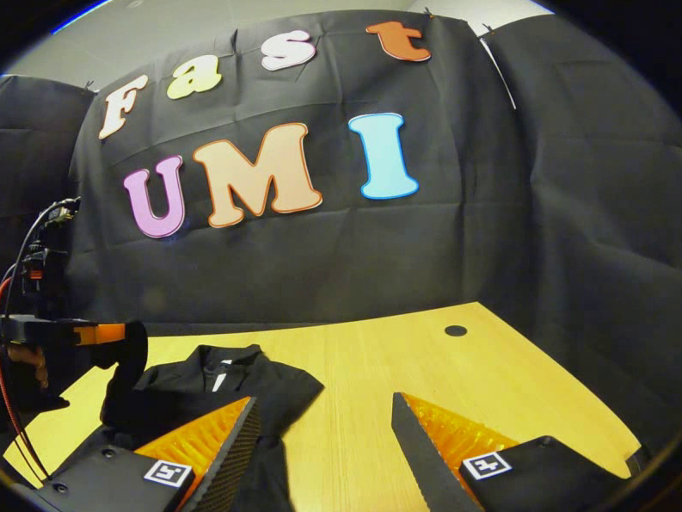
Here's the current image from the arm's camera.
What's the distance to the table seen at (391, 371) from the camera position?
About 0.468 m.
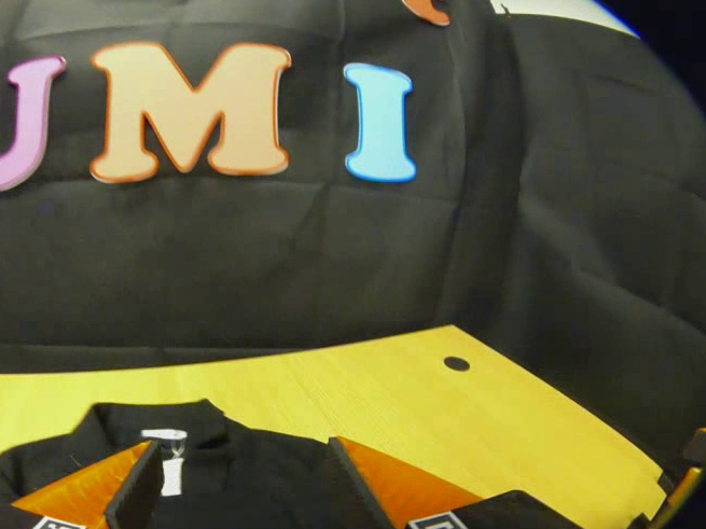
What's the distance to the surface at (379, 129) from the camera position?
About 0.617 m.
